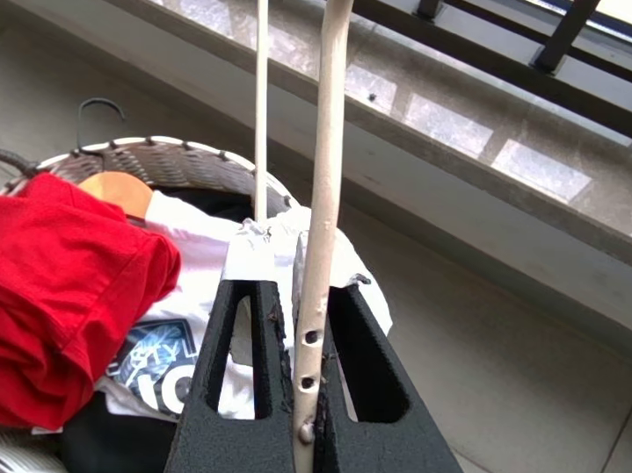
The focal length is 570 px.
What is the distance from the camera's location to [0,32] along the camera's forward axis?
3.247 feet

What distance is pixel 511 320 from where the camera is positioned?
0.826m

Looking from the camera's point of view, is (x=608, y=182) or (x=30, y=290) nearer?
(x=30, y=290)

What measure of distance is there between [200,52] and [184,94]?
15.7 centimetres

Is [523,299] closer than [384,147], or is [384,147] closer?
[384,147]

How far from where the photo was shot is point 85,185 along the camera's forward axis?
0.527 m

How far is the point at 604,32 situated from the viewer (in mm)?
608

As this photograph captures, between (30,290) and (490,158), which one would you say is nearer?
(30,290)

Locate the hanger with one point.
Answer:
[325,168]

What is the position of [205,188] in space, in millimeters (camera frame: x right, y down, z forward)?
(-116, -51, 593)

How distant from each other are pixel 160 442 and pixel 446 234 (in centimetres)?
48.5

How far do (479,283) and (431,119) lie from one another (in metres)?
0.309

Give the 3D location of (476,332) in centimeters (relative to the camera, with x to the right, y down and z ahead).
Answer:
(21.8, 13.3, 82.2)

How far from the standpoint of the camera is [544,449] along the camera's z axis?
2.532 ft

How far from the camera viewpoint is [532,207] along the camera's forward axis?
2.042ft

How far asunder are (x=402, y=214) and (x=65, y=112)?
1.913 ft

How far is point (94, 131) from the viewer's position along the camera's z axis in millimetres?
927

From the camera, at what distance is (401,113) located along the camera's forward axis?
0.629 meters
